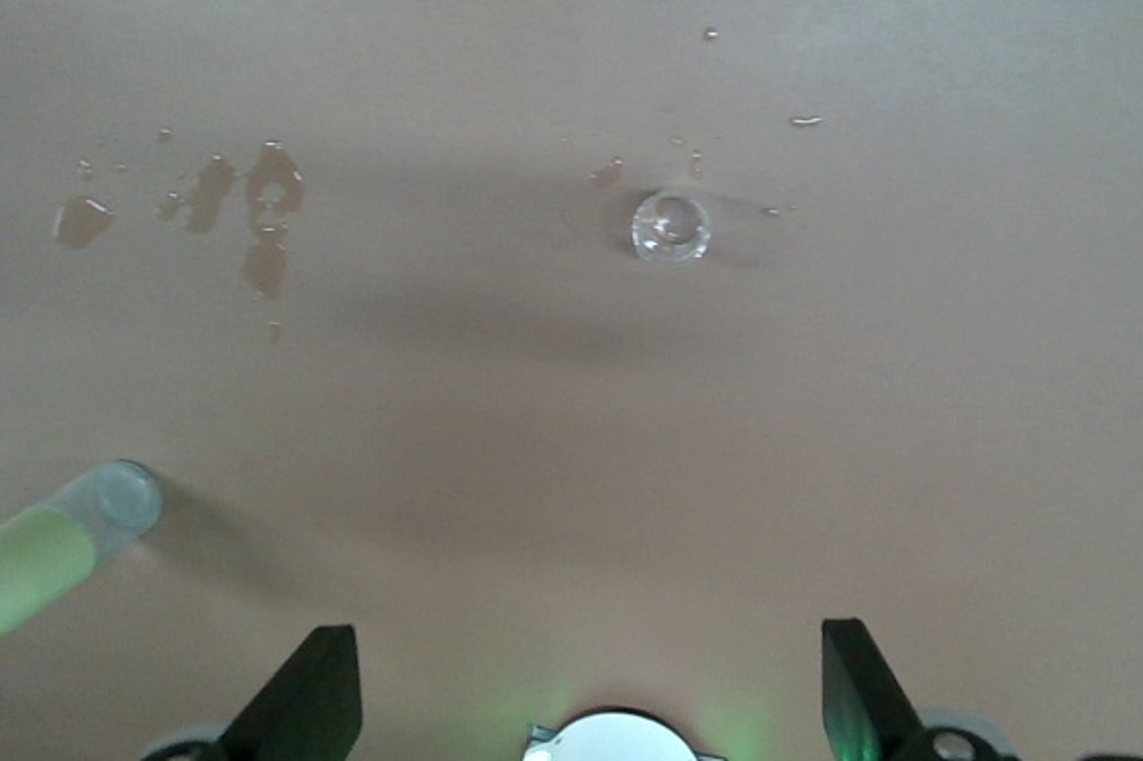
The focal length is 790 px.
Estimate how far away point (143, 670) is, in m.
0.778
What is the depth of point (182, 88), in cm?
59.0
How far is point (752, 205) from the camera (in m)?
0.573
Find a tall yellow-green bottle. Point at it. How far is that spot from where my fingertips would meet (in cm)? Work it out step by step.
Where the fingertips would meet: at (593, 633), depth ≈ 16.4 cm
Tall yellow-green bottle: at (60, 545), depth ≈ 60.5 cm
Ahead = object depth − fingertip depth = 60.5 − 16.4 = 44.1 cm
Right of the fingertips ≈ -44.2 cm
Down from the fingertips ≈ 9.5 cm
Straight-line distance = √(ahead² + right² + down²) = √(44.1² + (-44.2)² + 9.5²) = 63.2 cm
